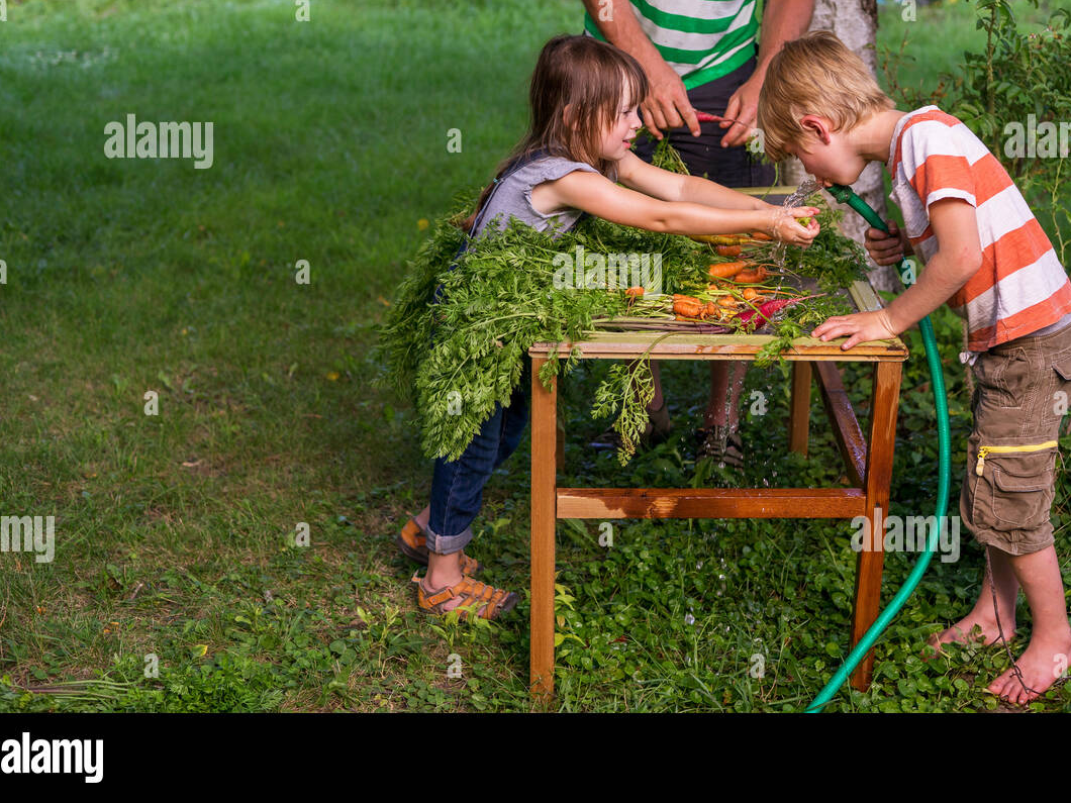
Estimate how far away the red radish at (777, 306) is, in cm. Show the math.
Edges: (749, 329), (819, 294)
True span ≈ 17.5 cm
Span in the image = sqrt((819 - 749)^2 + (329 - 294)^2) = 78 px
Focal length ≈ 1240 px
Distance from the camera = focal length * true span / span in the image = 1240 * 17.5 / 78 = 278.2 cm
